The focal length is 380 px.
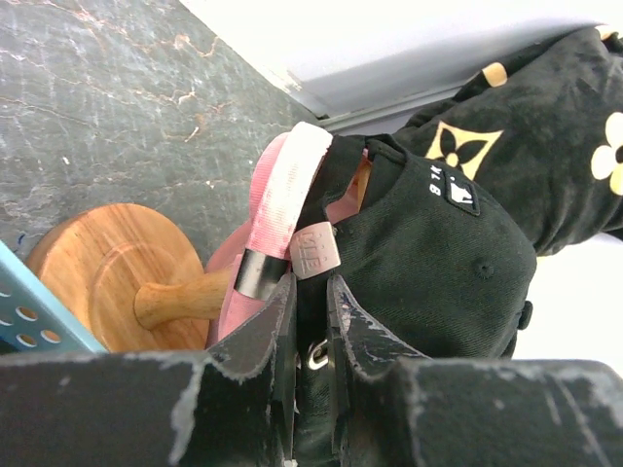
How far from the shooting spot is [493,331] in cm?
17.1

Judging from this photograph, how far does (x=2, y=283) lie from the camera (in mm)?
150

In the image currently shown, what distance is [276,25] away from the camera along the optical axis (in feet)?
1.67

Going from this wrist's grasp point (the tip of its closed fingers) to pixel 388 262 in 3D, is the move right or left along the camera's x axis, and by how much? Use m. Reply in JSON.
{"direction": "right", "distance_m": 0.034}

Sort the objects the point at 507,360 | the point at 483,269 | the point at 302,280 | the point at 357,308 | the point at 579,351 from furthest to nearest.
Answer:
1. the point at 579,351
2. the point at 483,269
3. the point at 302,280
4. the point at 357,308
5. the point at 507,360

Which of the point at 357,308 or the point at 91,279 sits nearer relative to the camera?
the point at 357,308

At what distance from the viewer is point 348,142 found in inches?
7.01

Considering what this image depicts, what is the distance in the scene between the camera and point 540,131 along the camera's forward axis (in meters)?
0.56

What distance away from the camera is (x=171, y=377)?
0.03 m

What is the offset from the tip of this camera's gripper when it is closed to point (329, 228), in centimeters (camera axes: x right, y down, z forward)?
(0.7, -2.1, 0.2)

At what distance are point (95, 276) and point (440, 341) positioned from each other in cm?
21.3

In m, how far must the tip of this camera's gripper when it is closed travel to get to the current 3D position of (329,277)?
0.01

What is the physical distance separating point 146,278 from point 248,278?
16.6cm

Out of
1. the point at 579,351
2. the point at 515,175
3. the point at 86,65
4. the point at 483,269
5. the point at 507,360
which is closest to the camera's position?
the point at 507,360

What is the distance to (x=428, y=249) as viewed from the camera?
176 millimetres

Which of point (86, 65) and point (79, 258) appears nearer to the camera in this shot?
point (79, 258)

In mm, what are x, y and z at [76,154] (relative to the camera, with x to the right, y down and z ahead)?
(-174, -57, 272)

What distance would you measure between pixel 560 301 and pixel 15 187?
817 mm

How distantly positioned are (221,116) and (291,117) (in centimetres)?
24.6

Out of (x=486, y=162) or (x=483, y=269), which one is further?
(x=486, y=162)

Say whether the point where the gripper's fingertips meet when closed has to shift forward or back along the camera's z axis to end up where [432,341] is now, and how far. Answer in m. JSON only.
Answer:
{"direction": "forward", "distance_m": 0.021}

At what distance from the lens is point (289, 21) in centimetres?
50.6

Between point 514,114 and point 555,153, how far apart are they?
0.08m

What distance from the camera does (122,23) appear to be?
335 millimetres

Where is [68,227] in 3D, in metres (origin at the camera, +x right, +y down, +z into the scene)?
(-0.156, -0.004, 0.236)

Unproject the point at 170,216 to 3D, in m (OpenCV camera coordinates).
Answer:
(-0.136, -0.015, 0.351)

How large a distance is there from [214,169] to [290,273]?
0.32m
